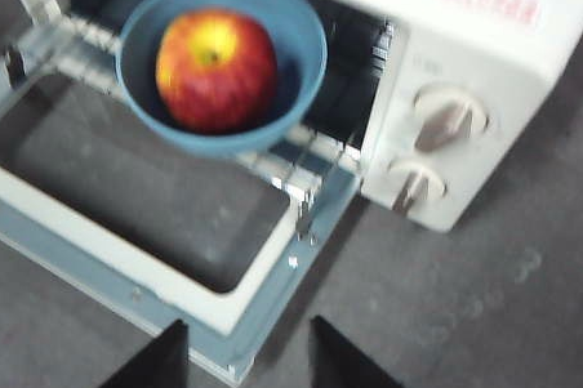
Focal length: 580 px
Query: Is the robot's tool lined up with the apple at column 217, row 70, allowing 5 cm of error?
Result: yep
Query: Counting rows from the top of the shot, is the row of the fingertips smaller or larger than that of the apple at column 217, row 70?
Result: larger
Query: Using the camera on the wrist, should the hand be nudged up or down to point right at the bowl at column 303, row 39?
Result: up
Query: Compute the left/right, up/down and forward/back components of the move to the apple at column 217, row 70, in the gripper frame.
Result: 1.7 cm to the left, 2.1 cm up, 22.5 cm forward
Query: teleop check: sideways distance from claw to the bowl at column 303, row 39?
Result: 3.3 cm to the right
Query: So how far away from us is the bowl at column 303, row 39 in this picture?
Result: about 33.7 cm
